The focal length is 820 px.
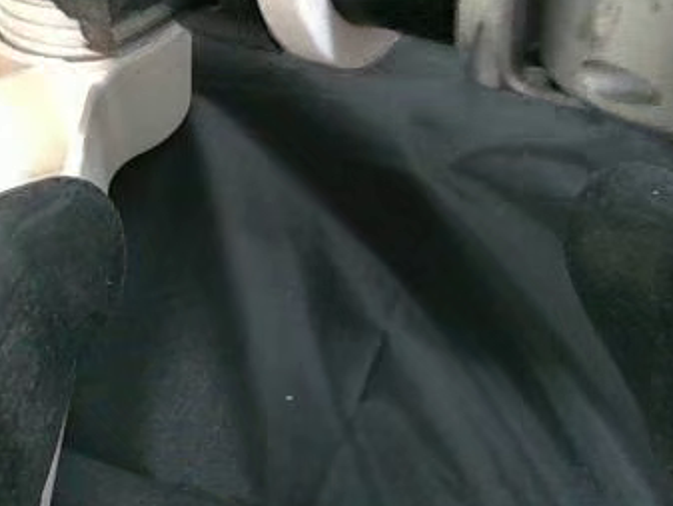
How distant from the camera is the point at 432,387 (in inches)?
7.85

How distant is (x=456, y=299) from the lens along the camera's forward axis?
217mm

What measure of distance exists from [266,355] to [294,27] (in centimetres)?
9.3

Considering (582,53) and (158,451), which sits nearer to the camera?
(582,53)

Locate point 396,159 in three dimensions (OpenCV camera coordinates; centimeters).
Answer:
(1.7, -2.8, 24.3)

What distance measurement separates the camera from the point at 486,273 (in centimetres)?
22.2

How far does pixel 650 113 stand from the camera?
0.11 metres

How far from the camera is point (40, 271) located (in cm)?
7.4

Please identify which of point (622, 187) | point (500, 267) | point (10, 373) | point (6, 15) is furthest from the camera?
point (500, 267)

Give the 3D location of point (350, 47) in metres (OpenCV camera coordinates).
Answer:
(0.002, -0.035, 0.135)

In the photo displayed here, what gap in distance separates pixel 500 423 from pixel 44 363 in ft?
0.46

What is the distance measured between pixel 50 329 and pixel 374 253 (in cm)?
15.3

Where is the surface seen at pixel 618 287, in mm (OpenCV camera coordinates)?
(30, 3, 92)

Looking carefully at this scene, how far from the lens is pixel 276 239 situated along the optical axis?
22.0 centimetres

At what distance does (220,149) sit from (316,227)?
0.129 ft

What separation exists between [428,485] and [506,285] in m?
0.06

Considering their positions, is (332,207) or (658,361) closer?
(658,361)

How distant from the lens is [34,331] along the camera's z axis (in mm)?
71

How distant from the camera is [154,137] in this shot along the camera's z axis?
22.0 centimetres

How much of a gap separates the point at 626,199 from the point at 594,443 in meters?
0.12

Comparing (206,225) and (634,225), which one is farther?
(206,225)

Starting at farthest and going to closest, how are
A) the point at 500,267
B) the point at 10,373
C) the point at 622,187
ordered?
the point at 500,267 > the point at 622,187 > the point at 10,373

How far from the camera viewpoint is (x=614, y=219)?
9.2 centimetres
